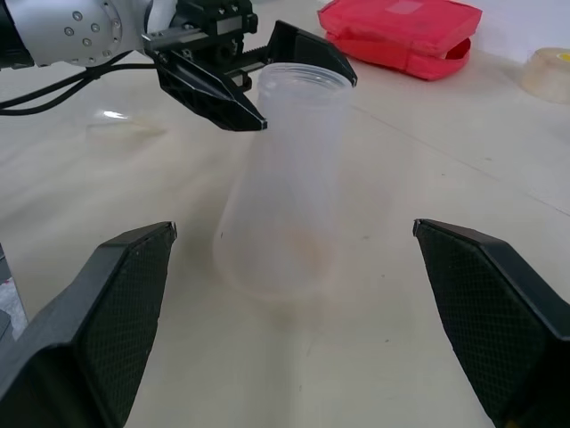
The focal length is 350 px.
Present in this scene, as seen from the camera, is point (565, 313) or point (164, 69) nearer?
point (565, 313)

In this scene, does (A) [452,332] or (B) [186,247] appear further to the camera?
(B) [186,247]

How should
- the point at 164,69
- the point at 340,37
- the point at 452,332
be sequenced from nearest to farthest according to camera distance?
the point at 452,332 < the point at 164,69 < the point at 340,37

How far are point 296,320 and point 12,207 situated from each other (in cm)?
25.7

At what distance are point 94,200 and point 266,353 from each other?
204 mm

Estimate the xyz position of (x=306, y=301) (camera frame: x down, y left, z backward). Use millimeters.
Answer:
(58, -18, -232)

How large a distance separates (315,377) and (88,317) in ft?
0.550

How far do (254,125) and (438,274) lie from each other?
126 mm

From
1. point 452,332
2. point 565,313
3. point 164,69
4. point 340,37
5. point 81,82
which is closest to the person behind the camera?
point 565,313

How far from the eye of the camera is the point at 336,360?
20.4 cm

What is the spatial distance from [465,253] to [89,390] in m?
0.076

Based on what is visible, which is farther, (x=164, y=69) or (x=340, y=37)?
(x=340, y=37)

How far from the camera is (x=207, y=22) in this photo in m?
0.215

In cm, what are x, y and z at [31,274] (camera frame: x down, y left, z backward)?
(4.2, 17.6, -24.4)

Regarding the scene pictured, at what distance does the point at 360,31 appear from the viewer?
1.751 ft

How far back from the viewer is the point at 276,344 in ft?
0.690

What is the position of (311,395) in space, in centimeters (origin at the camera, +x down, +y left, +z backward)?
(9.9, -1.7, -19.0)

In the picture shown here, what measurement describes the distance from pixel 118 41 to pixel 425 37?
43.5cm

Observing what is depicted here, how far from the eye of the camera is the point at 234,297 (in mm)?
233

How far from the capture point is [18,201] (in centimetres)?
29.7

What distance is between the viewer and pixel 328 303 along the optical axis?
0.231m

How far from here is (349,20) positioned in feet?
1.774

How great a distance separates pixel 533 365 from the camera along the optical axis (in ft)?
0.190
